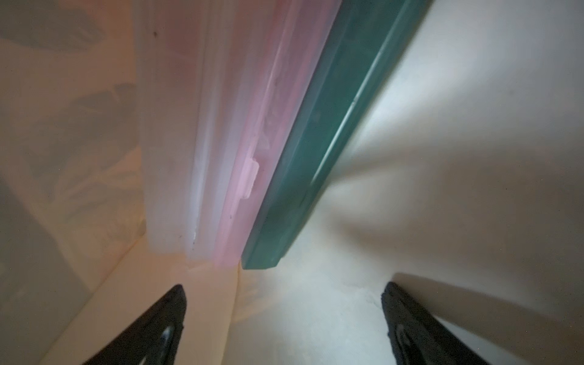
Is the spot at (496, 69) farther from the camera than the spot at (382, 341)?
No.
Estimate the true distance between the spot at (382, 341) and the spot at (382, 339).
Around 1mm.
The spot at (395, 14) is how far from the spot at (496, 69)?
They're about 34mm apart.
